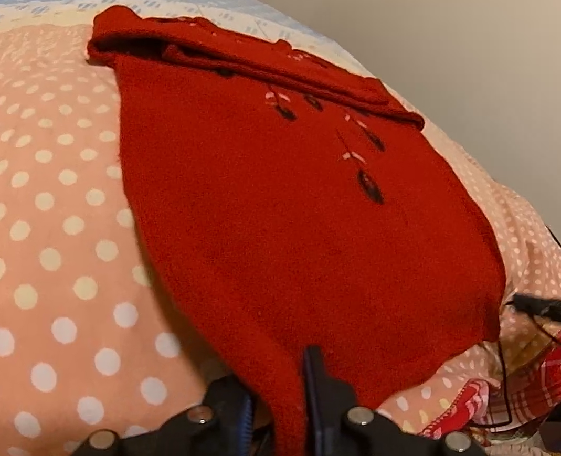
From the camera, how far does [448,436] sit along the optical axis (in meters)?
0.061

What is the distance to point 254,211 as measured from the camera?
0.160 metres

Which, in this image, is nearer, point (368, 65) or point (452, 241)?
point (452, 241)

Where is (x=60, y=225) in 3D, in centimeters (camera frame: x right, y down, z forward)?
(-9.2, -0.4, 11.2)

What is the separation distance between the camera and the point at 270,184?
0.179m

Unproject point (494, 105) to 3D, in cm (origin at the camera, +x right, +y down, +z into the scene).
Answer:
(100.7, -62.7, 121.4)

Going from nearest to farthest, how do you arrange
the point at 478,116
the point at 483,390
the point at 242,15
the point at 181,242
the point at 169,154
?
the point at 181,242 → the point at 169,154 → the point at 483,390 → the point at 242,15 → the point at 478,116

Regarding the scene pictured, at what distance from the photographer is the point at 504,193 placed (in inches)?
20.57

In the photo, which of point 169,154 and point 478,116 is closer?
point 169,154

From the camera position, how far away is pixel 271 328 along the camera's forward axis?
0.122 metres

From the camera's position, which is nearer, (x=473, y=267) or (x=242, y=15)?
(x=473, y=267)

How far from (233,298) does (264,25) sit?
23.77 inches

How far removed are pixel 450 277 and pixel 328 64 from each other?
16.55 inches

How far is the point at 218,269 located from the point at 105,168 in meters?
0.079

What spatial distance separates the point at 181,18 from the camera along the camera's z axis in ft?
1.218

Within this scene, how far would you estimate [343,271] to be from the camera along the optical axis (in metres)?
0.164

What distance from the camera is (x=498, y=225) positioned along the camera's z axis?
36.6 cm

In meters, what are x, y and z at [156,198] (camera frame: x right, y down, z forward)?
(-0.057, -0.015, 0.141)

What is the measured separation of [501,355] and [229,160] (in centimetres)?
36.8

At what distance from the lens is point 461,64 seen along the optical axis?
4.237 ft

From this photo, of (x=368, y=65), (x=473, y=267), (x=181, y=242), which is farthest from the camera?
(x=368, y=65)

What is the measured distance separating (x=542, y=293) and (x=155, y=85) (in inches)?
20.16

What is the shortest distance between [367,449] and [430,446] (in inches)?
0.76
